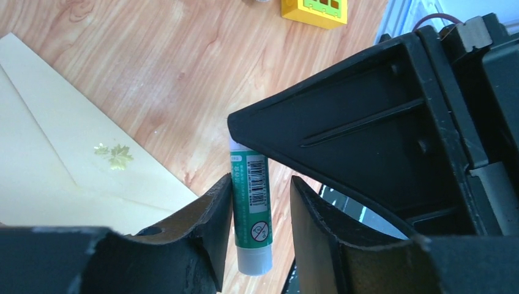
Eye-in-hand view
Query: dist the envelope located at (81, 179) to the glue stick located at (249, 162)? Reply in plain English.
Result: The segment joining the envelope located at (81, 179) and the glue stick located at (249, 162) has a length of 0.18 m.
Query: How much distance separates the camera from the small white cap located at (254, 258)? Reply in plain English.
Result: The small white cap located at (254, 258) is at a depth of 0.13 m.
